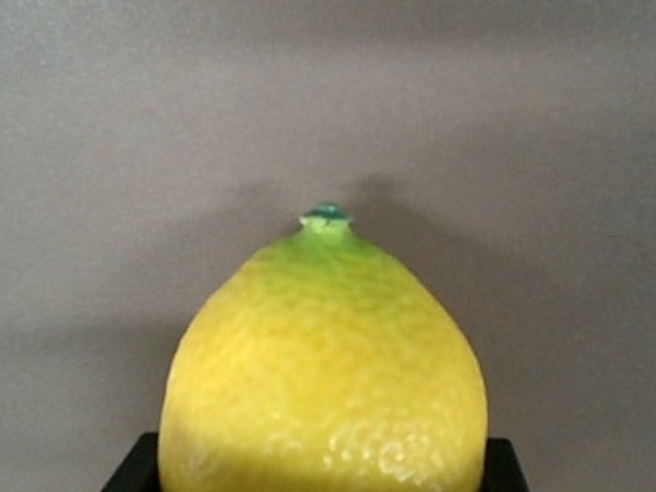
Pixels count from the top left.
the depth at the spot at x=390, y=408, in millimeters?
124 millimeters
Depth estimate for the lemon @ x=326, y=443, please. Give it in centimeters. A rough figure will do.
12 centimeters
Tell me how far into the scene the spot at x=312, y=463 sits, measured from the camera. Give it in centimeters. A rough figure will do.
12 centimeters
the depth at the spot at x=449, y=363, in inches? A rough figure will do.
5 inches
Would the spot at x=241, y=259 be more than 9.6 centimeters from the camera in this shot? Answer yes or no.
Yes
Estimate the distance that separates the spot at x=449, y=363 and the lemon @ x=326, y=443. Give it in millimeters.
27 millimeters
